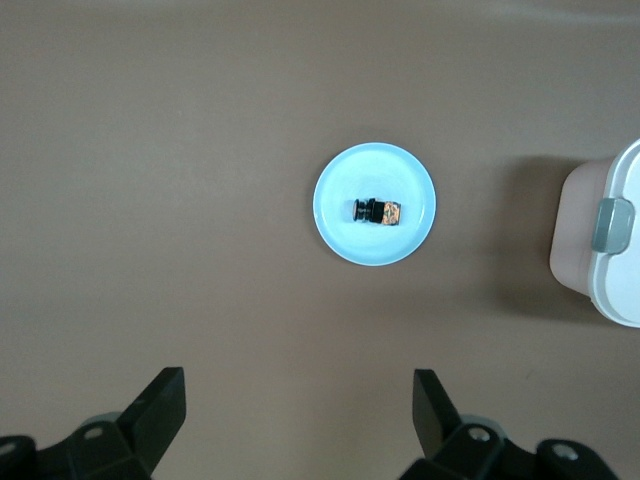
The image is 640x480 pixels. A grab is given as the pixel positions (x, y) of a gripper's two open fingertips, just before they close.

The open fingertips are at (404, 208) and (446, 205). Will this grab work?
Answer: Yes

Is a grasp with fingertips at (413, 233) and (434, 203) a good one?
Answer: No

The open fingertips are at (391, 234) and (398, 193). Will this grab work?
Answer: Yes

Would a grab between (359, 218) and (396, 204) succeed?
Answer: No

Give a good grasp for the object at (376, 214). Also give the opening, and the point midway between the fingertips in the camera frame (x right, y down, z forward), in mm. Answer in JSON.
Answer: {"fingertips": [[372, 228], [377, 192]], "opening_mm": 56, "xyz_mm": [80, -52, 598]}

